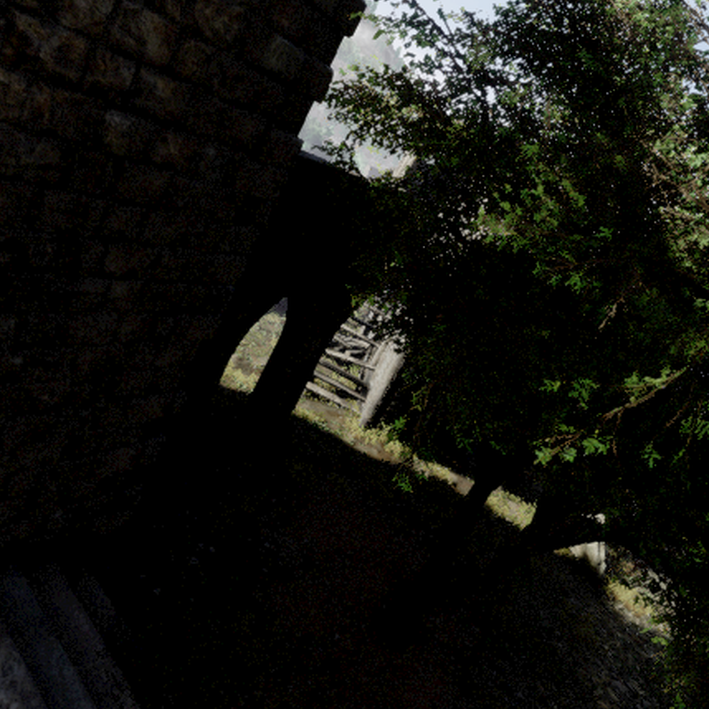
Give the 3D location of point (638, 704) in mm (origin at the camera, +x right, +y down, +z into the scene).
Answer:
(5529, 6633, 10789)

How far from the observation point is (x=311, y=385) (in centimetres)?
1708

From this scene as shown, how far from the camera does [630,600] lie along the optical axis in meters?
13.7

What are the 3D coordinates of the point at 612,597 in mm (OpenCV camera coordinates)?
(6609, 6030, 13936)

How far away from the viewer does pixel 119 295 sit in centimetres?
567

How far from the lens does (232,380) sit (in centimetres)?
1588

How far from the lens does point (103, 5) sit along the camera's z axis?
12.6 ft

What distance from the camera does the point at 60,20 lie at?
371 cm

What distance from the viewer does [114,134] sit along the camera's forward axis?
4443mm

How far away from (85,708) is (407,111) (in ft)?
28.3

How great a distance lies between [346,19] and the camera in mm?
5373

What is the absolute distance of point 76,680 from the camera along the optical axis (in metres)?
6.14

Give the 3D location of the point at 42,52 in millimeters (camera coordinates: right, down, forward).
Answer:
(-2282, -2245, 3765)
